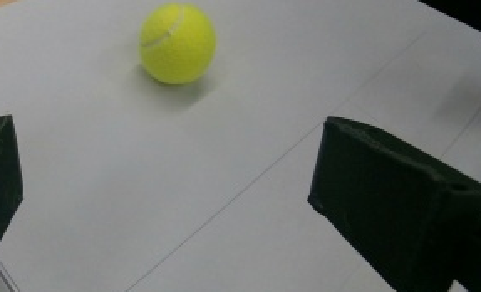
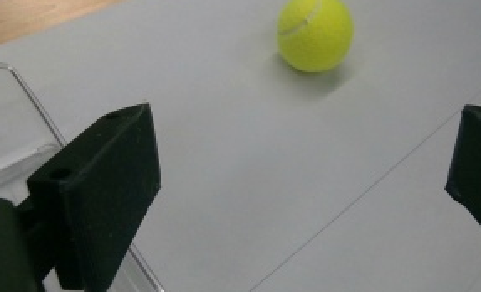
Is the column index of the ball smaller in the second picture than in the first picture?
No.
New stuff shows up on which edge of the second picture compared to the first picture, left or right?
Left.
